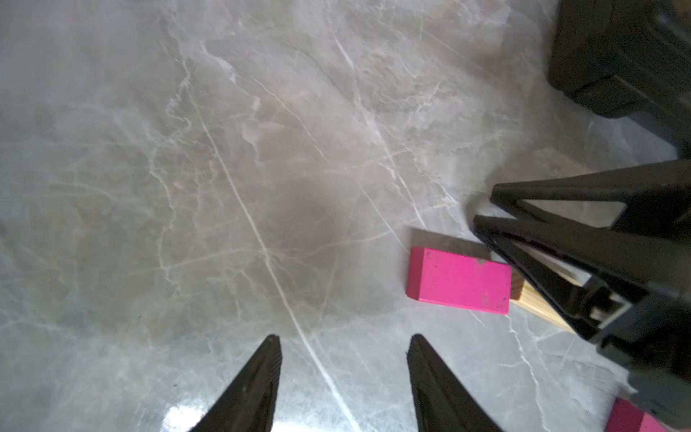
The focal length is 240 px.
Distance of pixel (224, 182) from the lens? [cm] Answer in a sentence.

That's 13.2 centimeters.

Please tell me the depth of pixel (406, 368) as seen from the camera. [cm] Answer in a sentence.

That's 14.2 centimeters.

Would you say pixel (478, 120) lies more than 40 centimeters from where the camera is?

No.

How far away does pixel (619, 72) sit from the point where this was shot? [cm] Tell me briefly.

Close to 16.0 centimeters.

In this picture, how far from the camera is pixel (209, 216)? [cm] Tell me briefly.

Depth: 12.8 centimeters.

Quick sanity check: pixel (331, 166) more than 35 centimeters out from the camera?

No.

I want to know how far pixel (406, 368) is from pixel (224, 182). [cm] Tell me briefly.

roughly 14.4 centimeters

